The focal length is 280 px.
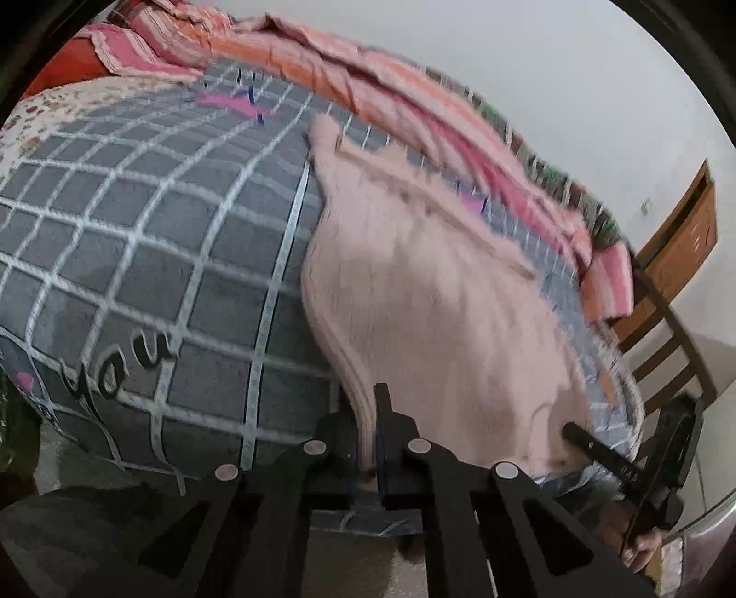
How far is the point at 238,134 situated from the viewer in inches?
8.09

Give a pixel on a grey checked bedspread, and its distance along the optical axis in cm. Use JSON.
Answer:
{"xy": [138, 230], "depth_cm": 10.6}

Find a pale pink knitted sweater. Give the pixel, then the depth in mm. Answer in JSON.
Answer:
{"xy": [428, 285], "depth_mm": 191}

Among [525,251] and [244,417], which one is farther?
[525,251]

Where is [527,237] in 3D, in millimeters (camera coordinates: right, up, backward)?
(383, 194, -563)

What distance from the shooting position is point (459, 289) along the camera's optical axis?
211 mm

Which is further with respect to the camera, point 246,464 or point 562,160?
point 562,160

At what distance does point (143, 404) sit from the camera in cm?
8.5

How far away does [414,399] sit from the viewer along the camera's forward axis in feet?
0.45

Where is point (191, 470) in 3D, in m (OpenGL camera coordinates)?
(-0.071, -0.062, -0.088)

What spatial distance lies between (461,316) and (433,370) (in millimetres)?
57

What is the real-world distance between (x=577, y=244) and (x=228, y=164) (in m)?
0.85

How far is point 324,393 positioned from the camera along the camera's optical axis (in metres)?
0.14

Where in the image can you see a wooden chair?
[687, 344]

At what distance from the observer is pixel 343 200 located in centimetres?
20.1

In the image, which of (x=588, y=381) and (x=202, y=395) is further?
(x=588, y=381)

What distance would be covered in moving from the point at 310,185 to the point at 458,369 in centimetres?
16.8

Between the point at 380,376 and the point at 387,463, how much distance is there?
0.201ft

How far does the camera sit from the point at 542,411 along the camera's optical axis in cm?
19.4

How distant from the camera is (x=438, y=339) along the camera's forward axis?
0.554 ft
